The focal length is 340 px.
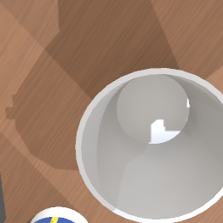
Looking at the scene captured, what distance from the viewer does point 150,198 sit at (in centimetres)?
20.8

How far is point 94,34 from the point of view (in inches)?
10.07

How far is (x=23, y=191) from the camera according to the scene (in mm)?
295

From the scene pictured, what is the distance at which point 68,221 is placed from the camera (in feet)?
0.914

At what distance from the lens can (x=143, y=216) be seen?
0.194 metres

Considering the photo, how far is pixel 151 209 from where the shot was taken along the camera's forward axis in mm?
200

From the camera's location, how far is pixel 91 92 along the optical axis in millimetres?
267

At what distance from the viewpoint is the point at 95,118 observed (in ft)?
0.661

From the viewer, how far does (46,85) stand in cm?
26.9
